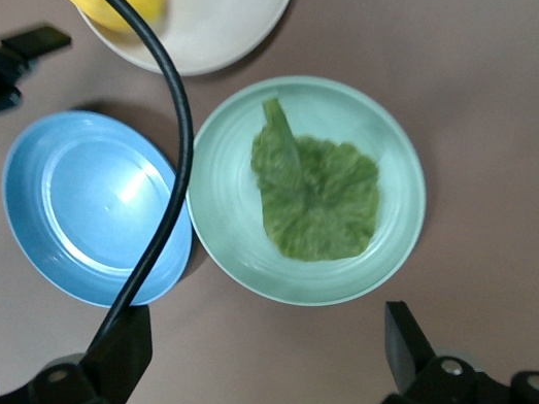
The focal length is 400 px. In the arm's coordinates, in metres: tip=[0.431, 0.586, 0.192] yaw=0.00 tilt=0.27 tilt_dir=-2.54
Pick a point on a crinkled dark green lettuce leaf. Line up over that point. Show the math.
Crinkled dark green lettuce leaf: pixel (317, 186)
Spot straight below the gripper: (325, 179)
Gap right in the picture ≈ -0.007 m
Gap up in the picture ≈ -0.006 m
Picture right, in the arm's axes = (cos(yaw), sin(yaw)) = (cos(0.00), sin(0.00)) = (1.000, 0.000)
Picture up, in the arm's axes = (-sin(yaw), cos(yaw)) = (0.000, 1.000)
Move = gap right × picture right + gap up × picture up = -0.007 × (1.000, 0.000) + (-0.006) × (0.000, 1.000) = (-0.007, -0.006) m
Target = tip + move = (0.431, 0.586) + (-0.007, -0.006) = (0.424, 0.580) m
Distance to move = √((-0.007)² + (-0.006)²) = 0.009 m
Already lined up (within 0.02 m)? 0.009 < 0.02, so yes
